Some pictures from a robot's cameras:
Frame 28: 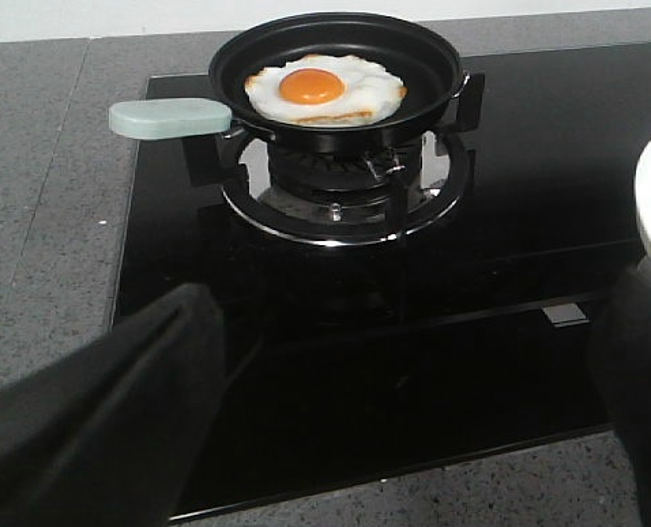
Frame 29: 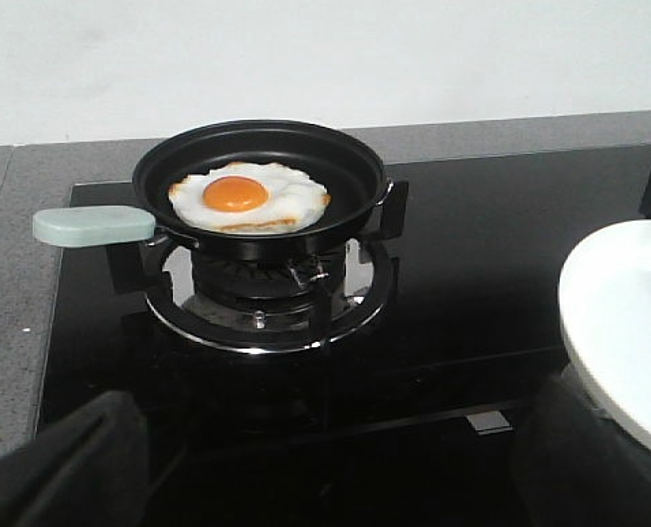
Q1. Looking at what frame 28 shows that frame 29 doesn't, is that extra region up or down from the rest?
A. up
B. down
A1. B

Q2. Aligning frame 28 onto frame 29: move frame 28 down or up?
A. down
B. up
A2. A

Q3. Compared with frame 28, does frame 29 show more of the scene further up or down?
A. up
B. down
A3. A

